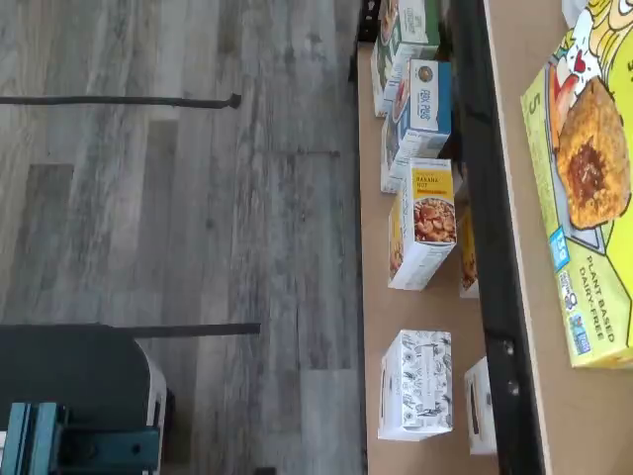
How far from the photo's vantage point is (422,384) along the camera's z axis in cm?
76.5

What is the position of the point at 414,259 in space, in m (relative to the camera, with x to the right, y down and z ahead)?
(0.132, 0.017, 0.876)

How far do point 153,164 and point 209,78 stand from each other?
21.0 centimetres

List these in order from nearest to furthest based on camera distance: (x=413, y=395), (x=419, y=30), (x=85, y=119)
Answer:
(x=413, y=395)
(x=419, y=30)
(x=85, y=119)

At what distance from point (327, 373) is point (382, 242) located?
0.235m

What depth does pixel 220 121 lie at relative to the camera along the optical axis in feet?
3.699

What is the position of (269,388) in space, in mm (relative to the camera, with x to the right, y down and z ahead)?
(-89, 225, 960)

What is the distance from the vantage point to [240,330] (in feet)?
3.246

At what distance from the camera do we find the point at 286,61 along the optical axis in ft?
3.907

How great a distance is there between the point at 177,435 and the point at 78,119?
60.5 cm

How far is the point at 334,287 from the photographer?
1014mm

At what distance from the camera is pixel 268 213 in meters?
1.058

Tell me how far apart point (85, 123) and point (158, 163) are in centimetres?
16.3

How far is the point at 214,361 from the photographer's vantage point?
97.4 centimetres

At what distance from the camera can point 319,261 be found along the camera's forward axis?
1029 mm

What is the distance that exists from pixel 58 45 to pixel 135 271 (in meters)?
0.505

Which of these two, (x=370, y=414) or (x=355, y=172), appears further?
(x=355, y=172)

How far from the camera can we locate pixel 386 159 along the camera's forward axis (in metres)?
1.024

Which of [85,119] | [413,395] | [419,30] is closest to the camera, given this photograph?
[413,395]

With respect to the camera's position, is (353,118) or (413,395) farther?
(353,118)

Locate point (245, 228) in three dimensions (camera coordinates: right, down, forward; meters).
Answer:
(-0.139, -0.036, 1.048)

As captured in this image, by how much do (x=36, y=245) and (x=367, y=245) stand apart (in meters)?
0.570
